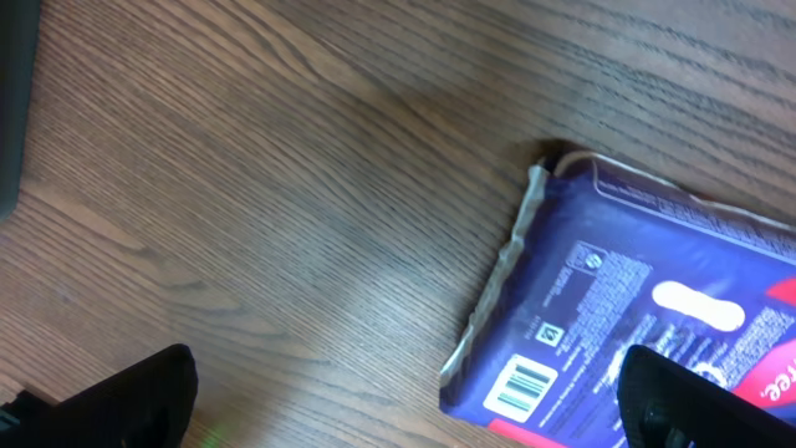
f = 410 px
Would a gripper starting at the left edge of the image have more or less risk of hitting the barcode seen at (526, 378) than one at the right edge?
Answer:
Less
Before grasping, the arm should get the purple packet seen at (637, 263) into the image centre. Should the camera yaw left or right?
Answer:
Right
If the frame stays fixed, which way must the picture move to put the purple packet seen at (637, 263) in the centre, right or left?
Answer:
Left
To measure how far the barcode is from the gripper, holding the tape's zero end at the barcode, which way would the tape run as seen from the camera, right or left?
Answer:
Left
